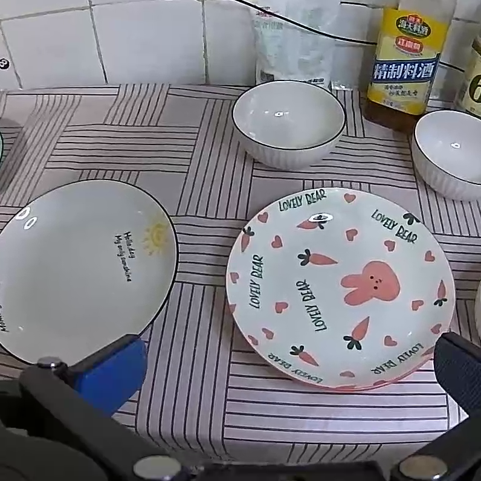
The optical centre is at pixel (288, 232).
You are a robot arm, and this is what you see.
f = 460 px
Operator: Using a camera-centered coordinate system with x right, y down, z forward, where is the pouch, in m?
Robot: (0.004, -0.220, 0.479)
